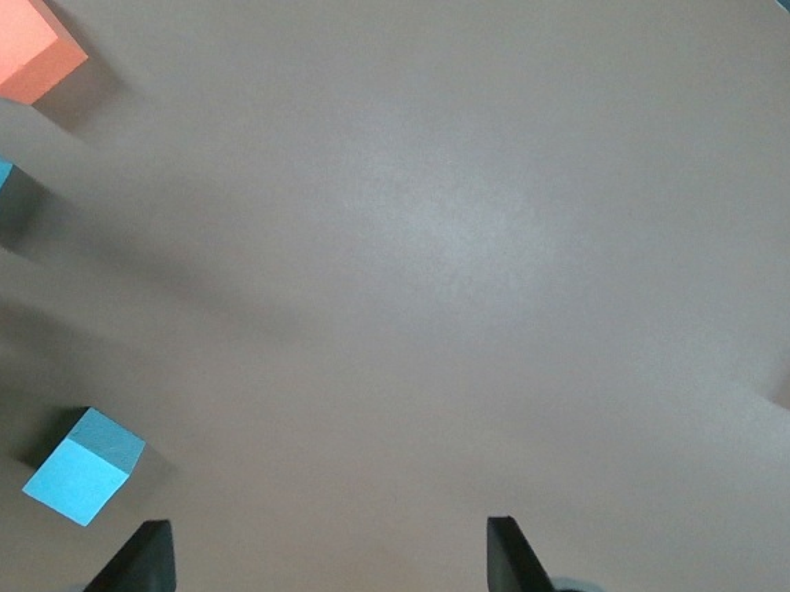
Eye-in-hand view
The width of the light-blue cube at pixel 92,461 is 57 mm.
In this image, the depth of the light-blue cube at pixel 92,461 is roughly 428 mm.
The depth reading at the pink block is 345 mm.
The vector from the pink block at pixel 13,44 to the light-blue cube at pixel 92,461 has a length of 305 mm.
